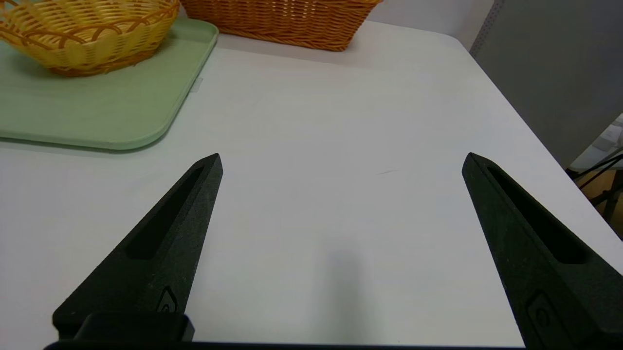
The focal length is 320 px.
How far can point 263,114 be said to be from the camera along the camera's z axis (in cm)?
31.6

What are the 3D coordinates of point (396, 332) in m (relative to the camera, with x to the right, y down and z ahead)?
(0.048, 0.091, 0.184)

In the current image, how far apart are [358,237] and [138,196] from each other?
6.29 inches

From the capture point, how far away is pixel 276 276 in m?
0.197

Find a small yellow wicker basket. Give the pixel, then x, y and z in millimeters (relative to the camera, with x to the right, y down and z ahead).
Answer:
[88, 34], at (-208, -132, 288)

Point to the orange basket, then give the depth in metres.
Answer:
(277, 22), 0.418 metres

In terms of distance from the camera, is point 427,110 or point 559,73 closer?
point 427,110

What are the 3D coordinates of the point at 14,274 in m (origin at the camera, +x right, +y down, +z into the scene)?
(-0.167, 0.055, 0.174)

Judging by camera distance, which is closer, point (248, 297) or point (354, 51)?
point (248, 297)

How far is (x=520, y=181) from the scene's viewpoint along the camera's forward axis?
0.304 meters

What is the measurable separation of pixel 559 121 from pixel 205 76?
2.713ft

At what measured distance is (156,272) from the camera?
2.72 inches

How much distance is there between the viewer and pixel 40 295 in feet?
0.555

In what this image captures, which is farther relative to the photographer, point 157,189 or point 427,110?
point 427,110

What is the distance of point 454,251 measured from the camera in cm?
23.2

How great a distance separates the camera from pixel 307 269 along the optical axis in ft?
0.669

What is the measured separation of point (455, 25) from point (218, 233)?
59.0cm

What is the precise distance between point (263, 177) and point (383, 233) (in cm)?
10.3

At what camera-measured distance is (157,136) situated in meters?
0.262
